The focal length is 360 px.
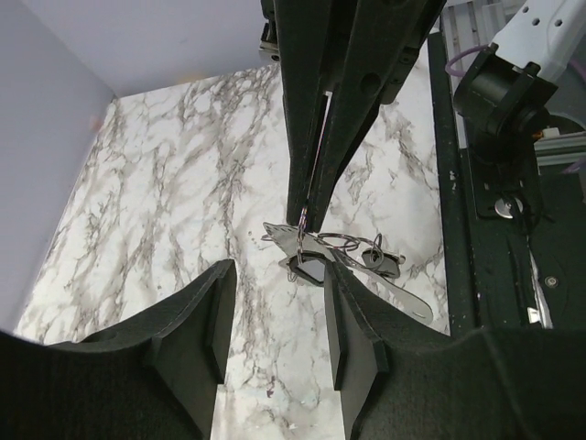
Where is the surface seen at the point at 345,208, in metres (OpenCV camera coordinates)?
(0.071, -0.023, 0.513)

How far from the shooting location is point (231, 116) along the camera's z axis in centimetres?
68.0

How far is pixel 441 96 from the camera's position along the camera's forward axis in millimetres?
548

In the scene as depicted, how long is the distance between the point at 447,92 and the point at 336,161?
47.7 cm

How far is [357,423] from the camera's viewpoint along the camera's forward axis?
3.21 inches

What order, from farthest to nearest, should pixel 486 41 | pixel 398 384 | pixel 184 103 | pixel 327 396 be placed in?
pixel 184 103
pixel 486 41
pixel 327 396
pixel 398 384

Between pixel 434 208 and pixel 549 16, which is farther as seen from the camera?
pixel 434 208

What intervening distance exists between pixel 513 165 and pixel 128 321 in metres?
0.487

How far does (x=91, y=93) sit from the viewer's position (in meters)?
0.808

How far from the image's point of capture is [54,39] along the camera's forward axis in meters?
0.730

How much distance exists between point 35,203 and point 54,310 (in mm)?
216

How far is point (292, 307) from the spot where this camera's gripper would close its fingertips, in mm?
337

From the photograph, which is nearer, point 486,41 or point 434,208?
point 434,208

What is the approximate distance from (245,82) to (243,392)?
1.846 ft

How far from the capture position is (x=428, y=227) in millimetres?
462

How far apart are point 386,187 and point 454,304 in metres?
0.181

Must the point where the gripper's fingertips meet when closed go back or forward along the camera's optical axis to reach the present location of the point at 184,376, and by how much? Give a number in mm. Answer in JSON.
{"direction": "back", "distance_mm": 67}

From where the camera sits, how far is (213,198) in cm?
60.3

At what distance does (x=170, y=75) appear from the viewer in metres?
0.805

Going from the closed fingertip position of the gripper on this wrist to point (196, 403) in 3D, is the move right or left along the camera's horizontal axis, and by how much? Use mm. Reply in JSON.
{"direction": "left", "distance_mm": 19}

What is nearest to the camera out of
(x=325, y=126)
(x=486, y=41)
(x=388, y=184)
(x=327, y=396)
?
(x=325, y=126)

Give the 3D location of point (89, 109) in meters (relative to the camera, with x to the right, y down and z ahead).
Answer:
(-0.467, -0.259, 0.802)

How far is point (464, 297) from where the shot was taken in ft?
1.366

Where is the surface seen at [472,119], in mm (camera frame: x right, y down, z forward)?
(194, -115, 391)

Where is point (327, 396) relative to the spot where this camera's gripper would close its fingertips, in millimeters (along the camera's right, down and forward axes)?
(43, 179, 263)

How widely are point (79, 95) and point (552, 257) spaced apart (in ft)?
2.985

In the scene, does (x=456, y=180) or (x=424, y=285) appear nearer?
(x=424, y=285)
